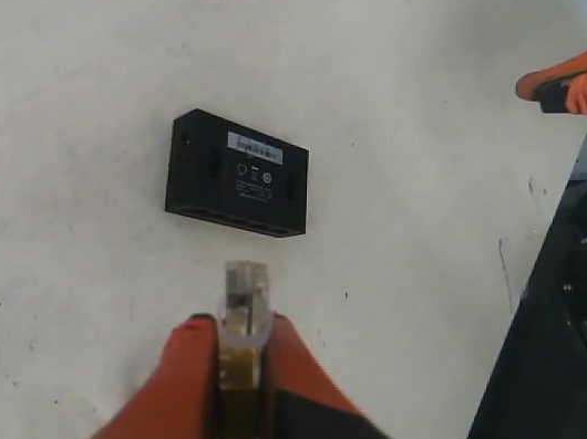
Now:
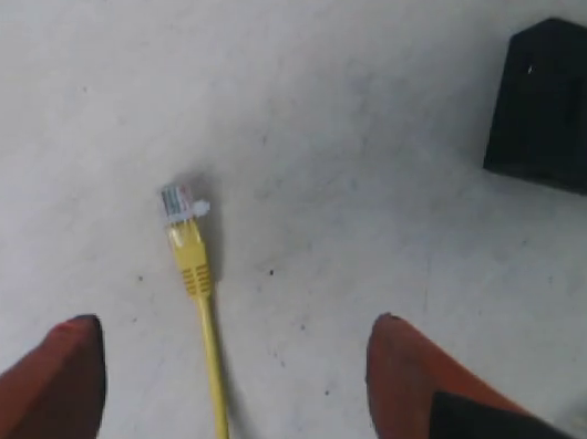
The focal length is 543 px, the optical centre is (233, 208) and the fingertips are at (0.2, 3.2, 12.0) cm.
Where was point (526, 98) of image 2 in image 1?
[187, 161]
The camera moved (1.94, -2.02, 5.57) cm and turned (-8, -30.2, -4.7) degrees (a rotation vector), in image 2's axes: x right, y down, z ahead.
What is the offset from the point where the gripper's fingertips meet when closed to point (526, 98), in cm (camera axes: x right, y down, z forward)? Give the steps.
Match in image 1: (187, 161)
Lens distortion: small, but the shift is too small to rely on once the turn is undone
Estimated depth ≈ 19.9 cm
Right of the camera = (x - centre x) * depth / focal length = (526 - 233) * 19.9 / 543 = 10.7 cm
Down from the camera = (y - centre y) * depth / focal length = (98 - 208) * 19.9 / 543 = -4.0 cm
From the fingertips = (right, down, depth) - fingertips = (10.7, -4.0, 19.9) - (0.2, 3.2, 12.0) = (10.5, -7.2, 7.9) cm
Between the fingers? no
